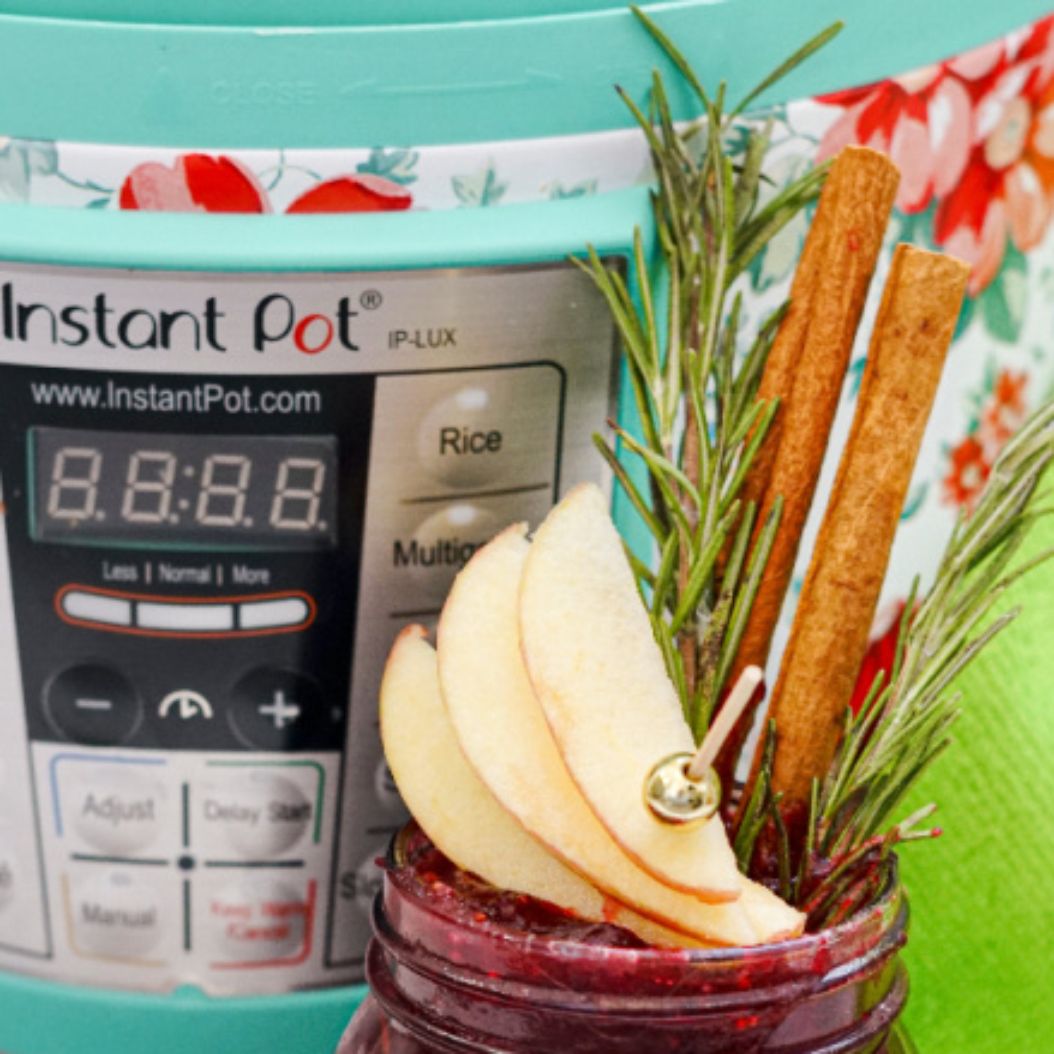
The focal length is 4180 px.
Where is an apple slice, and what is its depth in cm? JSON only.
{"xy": [541, 767], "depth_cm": 54.1}
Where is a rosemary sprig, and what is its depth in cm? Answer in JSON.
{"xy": [971, 615], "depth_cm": 57.1}
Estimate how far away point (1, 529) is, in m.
0.59
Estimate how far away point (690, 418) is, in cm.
55.8
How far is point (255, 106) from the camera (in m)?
0.56
